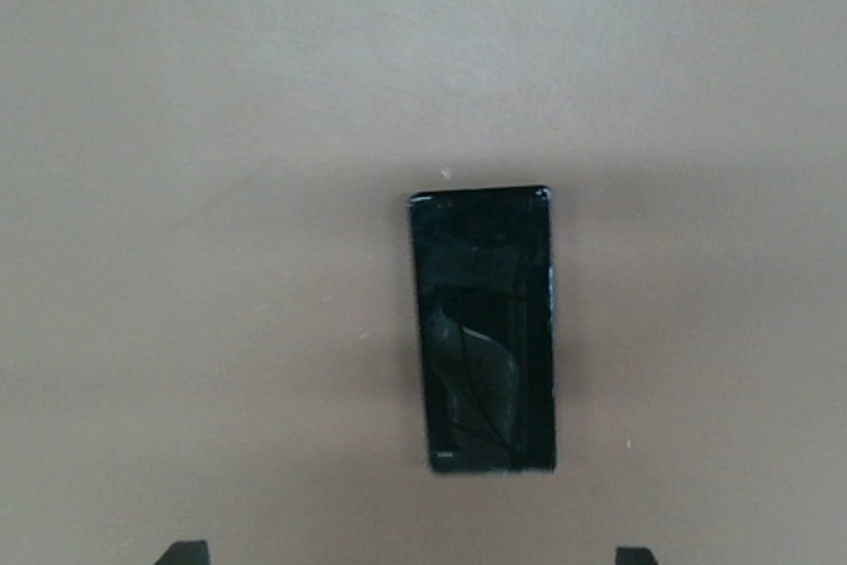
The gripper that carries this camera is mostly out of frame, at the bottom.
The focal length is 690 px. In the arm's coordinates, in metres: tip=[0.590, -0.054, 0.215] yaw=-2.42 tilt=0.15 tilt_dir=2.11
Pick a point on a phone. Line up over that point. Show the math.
Phone: at (482, 242)
Spot straight below the gripper: (449, 323)
Error right in the picture: about 0.018 m
Error up in the picture: about 0.043 m
Picture right, in the arm's axes = (cos(yaw), sin(yaw)) = (cos(-2.42), sin(-2.42)) = (-0.751, -0.661)
Picture up, in the arm's axes = (-sin(yaw), cos(yaw)) = (0.661, -0.751)
Move = error right * picture right + error up * picture up = 0.018 * (-0.751, -0.661) + 0.043 * (0.661, -0.751) = (0.015, -0.044) m
Goal = tip + move = (0.590, -0.054) + (0.015, -0.044) = (0.605, -0.098) m
Length of the move = sqrt(0.015^2 + (-0.044)^2) = 0.046 m
Lined up to begin with (within 0.02 m)? 0.046 >= 0.02, so no
